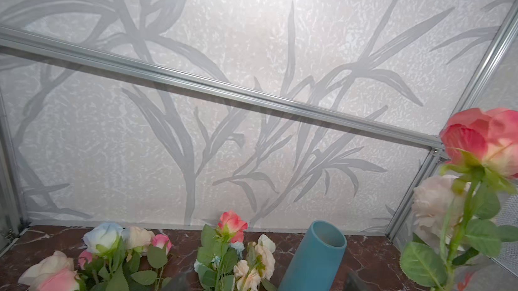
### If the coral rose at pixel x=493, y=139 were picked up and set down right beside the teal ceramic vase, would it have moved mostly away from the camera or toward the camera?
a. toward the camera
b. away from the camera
b. away from the camera

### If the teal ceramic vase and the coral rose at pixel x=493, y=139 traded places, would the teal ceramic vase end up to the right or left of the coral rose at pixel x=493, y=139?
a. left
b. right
b. right

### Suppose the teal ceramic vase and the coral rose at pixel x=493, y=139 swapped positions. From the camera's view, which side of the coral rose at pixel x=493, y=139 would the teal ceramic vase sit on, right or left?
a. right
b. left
a. right

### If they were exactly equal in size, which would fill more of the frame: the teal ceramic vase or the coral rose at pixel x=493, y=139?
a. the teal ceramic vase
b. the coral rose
b. the coral rose

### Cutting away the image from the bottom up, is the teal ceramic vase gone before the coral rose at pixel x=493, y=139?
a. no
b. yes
b. yes

